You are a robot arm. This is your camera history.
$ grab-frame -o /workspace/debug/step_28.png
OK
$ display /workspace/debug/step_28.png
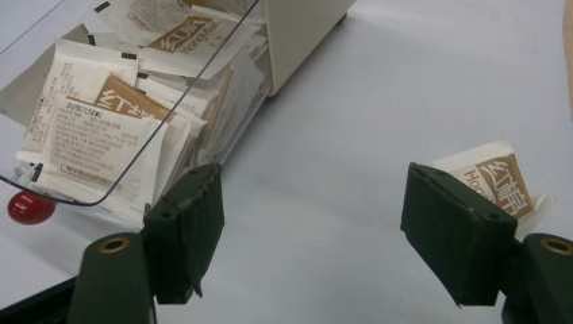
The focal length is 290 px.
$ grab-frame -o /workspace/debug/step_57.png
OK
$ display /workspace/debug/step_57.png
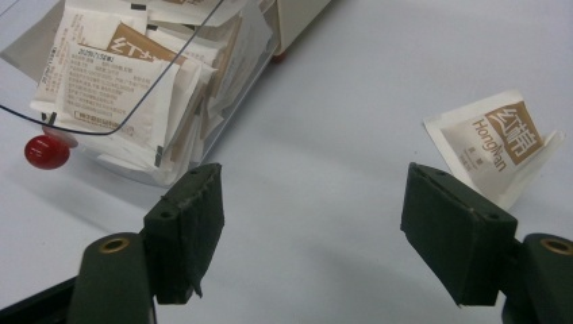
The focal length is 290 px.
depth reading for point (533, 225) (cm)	14
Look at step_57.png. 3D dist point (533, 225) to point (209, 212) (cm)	15
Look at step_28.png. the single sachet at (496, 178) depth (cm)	15
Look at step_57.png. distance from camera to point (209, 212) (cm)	9
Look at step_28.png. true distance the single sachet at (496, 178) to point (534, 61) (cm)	15
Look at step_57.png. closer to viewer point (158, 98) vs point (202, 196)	point (202, 196)
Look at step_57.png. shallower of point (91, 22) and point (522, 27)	point (91, 22)
